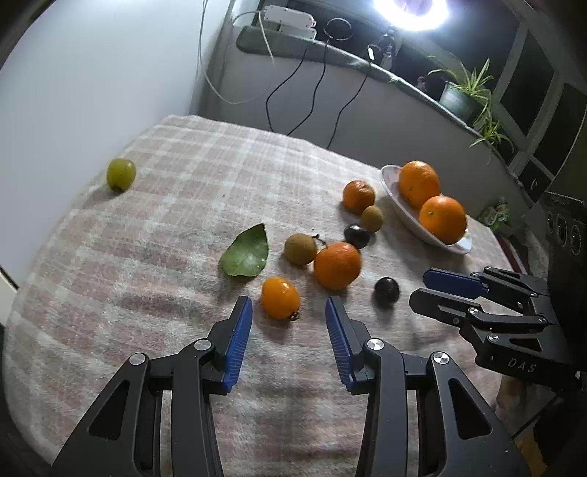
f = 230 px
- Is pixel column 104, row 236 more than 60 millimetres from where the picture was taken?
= Yes
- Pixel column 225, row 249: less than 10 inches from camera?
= Yes
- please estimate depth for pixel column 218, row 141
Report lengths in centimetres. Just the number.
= 27.7
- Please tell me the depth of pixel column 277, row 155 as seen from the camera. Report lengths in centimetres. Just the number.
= 29.2
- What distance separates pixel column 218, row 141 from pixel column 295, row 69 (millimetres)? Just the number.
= 359
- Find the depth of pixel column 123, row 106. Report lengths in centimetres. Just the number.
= 19.7
